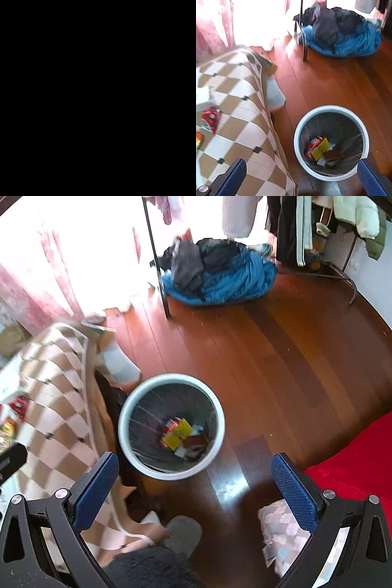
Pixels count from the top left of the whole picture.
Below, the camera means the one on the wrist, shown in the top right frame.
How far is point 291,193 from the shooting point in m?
0.250

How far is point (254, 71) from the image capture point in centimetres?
41.9

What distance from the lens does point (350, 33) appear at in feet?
2.676

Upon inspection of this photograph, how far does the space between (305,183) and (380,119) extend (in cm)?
58.0

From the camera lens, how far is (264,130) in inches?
11.45

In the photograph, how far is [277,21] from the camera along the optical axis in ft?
3.246

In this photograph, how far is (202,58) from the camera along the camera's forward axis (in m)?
0.771

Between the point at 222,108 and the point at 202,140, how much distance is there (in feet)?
0.295

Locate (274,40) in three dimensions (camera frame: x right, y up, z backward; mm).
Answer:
(-169, 506, -1140)

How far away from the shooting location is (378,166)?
0.586 metres

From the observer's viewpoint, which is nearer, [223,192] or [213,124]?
[223,192]

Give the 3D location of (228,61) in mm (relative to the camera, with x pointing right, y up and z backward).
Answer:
(-194, 113, -378)

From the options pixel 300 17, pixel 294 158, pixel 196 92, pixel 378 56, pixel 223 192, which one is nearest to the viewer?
pixel 223 192

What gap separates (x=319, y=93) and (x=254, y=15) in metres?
0.679

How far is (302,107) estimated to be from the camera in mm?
786

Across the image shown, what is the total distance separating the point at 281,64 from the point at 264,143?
78.2 cm

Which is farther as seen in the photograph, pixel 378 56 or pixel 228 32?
pixel 378 56
